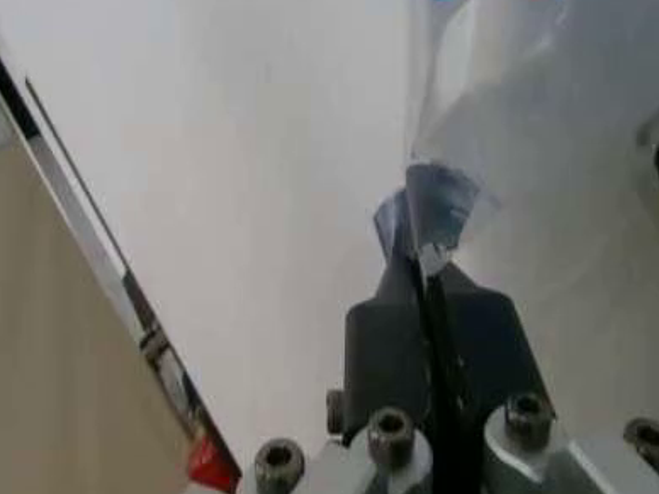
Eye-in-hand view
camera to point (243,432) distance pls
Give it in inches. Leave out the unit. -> 32.5
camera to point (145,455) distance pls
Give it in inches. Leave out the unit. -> 79.1
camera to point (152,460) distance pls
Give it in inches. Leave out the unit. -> 79.6
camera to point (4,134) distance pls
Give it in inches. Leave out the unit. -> 79.5
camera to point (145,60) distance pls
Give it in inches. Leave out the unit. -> 24.7
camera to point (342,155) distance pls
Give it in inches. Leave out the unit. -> 18.3
